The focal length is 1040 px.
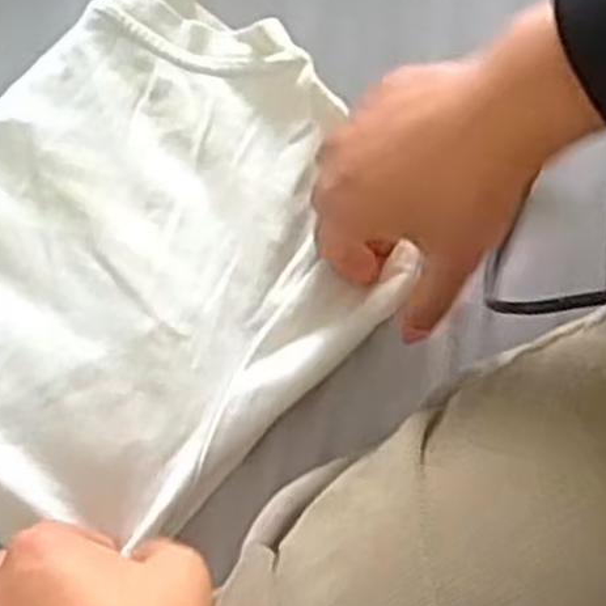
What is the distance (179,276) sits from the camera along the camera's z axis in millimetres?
469

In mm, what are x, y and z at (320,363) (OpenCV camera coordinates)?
(7, 27, 465)

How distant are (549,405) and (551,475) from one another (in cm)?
3.1

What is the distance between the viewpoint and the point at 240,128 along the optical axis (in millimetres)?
498

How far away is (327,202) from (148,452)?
131mm

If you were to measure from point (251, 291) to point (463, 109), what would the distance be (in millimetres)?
133

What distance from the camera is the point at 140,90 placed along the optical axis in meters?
0.499

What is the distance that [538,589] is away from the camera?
34.2 cm

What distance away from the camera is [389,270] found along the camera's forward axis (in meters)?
0.488

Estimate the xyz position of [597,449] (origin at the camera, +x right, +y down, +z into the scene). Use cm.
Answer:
(9.8, 4.9, 36.5)

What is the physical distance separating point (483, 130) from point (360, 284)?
12.4 cm

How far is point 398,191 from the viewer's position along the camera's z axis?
0.414m

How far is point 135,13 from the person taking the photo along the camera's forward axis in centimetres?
51.0

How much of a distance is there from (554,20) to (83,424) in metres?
0.245

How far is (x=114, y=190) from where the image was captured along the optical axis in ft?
1.575

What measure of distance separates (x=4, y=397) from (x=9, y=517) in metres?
0.051

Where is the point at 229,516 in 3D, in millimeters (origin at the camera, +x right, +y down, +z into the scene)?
(-35, 100, 485)

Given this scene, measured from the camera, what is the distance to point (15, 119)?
0.479m
